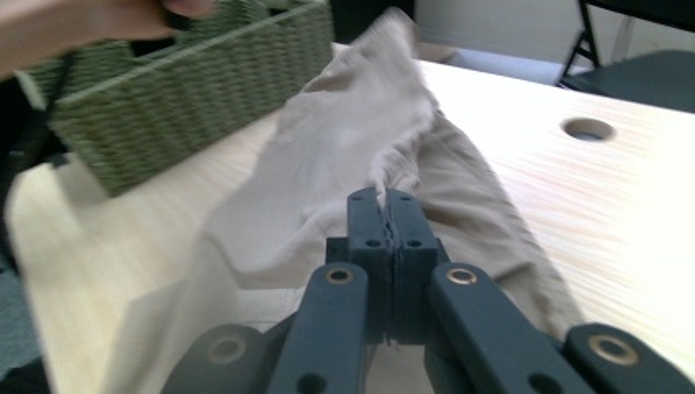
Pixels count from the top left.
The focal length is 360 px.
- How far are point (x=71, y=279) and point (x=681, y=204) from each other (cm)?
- Around 54.6 cm.
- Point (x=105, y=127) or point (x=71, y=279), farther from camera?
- Point (x=105, y=127).
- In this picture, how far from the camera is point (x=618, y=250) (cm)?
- Around 27.3 cm.
